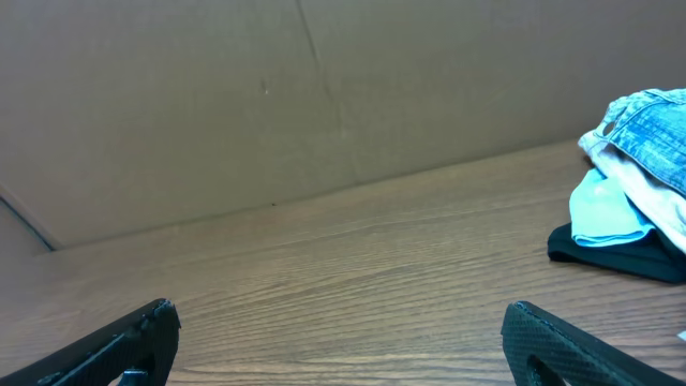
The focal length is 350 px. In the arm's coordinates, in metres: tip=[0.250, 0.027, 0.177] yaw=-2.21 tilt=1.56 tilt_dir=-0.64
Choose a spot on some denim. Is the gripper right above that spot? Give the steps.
Denim: at (646, 114)
Where the gripper would land: below the picture
Error right in the picture ≈ 0.296 m
Error up in the picture ≈ 0.282 m
Picture right, in the arm's axes = (cos(yaw), sin(yaw)) = (cos(-2.21), sin(-2.21)) = (-0.597, -0.803)
Picture up, in the arm's axes = (-sin(yaw), cos(yaw)) = (0.803, -0.597)
Move = error right × picture right + error up × picture up = 0.296 × (-0.597, -0.803) + 0.282 × (0.803, -0.597) = (0.050, -0.406) m
Target = tip + move = (0.250, 0.027) + (0.050, -0.406) = (0.300, -0.379) m
Length of the move = √(0.050² + (-0.406)²) = 0.409 m
Lined up (within 0.02 m)? 0.409 ≥ 0.02, so no
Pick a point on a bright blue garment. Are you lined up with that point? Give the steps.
Bright blue garment: at (608, 221)
Where the gripper would land: below the picture
Error right in the picture ≈ 0.210 m
Error up in the picture ≈ 0.207 m
Picture right, in the arm's axes = (cos(yaw), sin(yaw)) = (cos(-2.21), sin(-2.21)) = (-0.597, -0.803)
Picture up, in the arm's axes = (-sin(yaw), cos(yaw)) = (0.803, -0.597)
Move = error right × picture right + error up × picture up = 0.210 × (-0.597, -0.803) + 0.207 × (0.803, -0.597) = (0.041, -0.292) m
Target = tip + move = (0.250, 0.027) + (0.041, -0.292) = (0.291, -0.265) m
Length of the move = √(0.041² + (-0.292)²) = 0.295 m
Lined up (within 0.02 m)? 0.295 ≥ 0.02, so no
